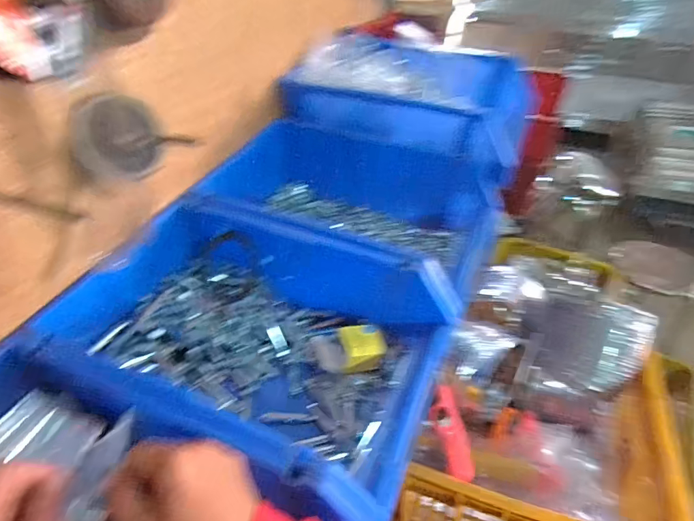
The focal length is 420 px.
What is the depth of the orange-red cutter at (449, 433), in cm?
69.2
